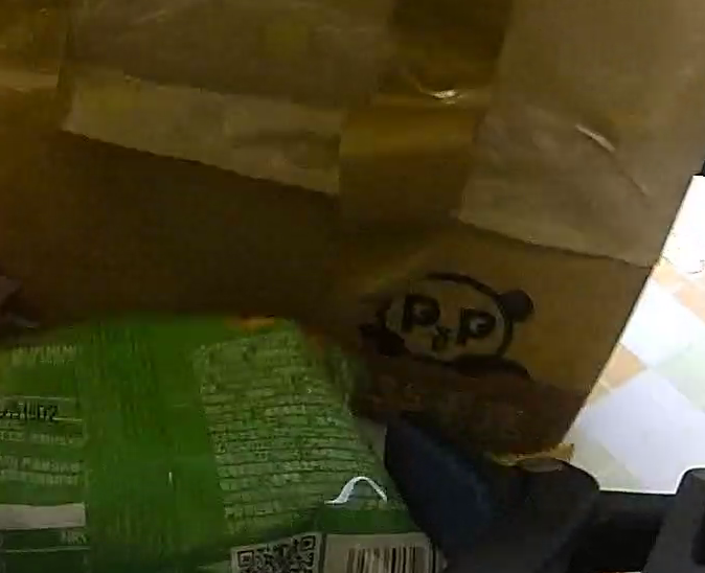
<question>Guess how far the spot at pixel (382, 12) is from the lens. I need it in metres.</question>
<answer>Approx. 0.174 metres.</answer>
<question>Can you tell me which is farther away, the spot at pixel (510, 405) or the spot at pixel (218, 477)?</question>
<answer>The spot at pixel (510, 405).</answer>
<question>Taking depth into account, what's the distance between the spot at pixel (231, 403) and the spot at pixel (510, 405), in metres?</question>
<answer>Approx. 0.137 metres.</answer>
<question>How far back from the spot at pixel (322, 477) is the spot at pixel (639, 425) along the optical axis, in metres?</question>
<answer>Approx. 0.165 metres.</answer>
